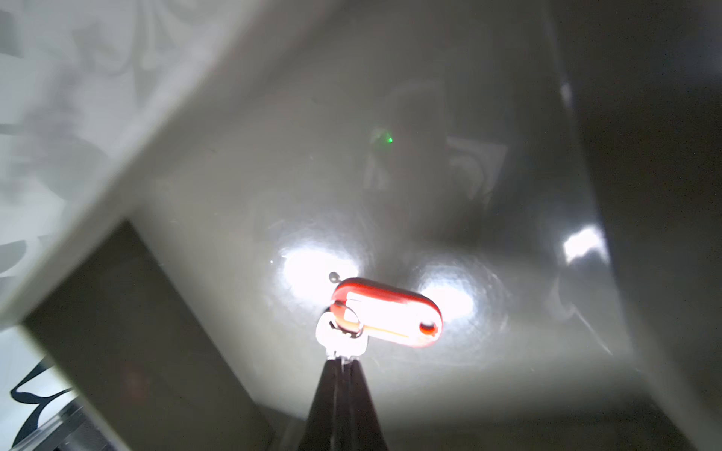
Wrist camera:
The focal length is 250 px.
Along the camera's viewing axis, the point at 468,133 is 0.082m out.
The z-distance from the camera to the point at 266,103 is 0.097m.
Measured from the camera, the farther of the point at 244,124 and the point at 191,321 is the point at 191,321.
